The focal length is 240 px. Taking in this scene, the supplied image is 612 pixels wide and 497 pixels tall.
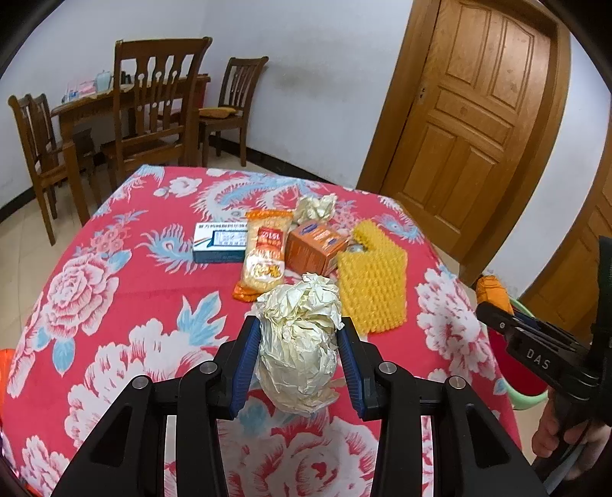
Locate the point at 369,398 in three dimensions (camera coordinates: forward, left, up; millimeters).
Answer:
(63, -22, -43)

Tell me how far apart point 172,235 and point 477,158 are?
1.597 m

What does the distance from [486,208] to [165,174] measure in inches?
64.87

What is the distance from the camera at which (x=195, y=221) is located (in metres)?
0.289

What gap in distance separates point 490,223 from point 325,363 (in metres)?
1.591

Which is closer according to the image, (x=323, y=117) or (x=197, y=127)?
(x=197, y=127)

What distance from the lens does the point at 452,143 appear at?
3.679 feet

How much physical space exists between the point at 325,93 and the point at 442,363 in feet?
5.124

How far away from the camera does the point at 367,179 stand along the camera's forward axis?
1360mm

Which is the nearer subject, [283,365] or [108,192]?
[283,365]

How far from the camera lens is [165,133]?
799 millimetres

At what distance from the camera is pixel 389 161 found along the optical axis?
142.7 cm

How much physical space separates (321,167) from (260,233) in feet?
4.772

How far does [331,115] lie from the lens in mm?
1287

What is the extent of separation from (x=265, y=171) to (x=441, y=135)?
1.329m

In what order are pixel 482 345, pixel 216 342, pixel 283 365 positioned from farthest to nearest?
pixel 482 345, pixel 216 342, pixel 283 365

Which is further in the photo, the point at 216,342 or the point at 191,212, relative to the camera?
the point at 191,212

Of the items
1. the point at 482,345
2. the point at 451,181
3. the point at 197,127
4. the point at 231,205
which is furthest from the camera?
the point at 451,181

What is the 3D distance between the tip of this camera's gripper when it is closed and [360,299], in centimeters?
8.5

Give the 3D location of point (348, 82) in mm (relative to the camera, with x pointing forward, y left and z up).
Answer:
(1104, -289, 1083)

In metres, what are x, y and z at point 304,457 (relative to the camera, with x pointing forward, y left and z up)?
(0.125, -0.003, -0.140)

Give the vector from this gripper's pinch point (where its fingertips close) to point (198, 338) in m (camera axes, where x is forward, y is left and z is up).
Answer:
(0.047, 0.086, -0.030)

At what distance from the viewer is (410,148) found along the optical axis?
132.7 centimetres

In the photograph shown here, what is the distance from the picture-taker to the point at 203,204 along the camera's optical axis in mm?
320

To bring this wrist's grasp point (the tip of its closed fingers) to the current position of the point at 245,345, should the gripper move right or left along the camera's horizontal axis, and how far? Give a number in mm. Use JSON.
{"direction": "left", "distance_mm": 22}

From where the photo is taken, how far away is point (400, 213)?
438mm

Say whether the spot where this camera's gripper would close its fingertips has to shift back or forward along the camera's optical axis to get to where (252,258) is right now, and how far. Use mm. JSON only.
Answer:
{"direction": "forward", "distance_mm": 87}
